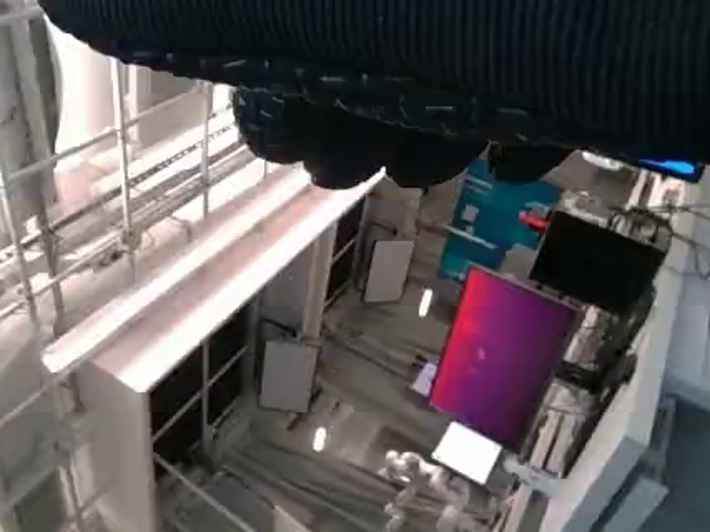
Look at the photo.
Operator: Find the depth of pixel [183, 40]. Give it in centimeters.
Robot: 7.3 centimetres.
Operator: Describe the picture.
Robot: A tilted view of an indoor workspace with monitors, white panels and metal railings, with a dark ribbed object across the top.
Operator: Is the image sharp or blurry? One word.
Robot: Blurry
Operator: If I'm looking through this camera, how far away is the point seen at [479, 4] in centimeters?
Robot: 5.8 centimetres.
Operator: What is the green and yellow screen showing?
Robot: The lit screen is pink and purple, not green and yellow.
Operator: Pixel [419, 39] to the point seen at [479, 4], how far in centimeters?
Robot: 0.6 centimetres.
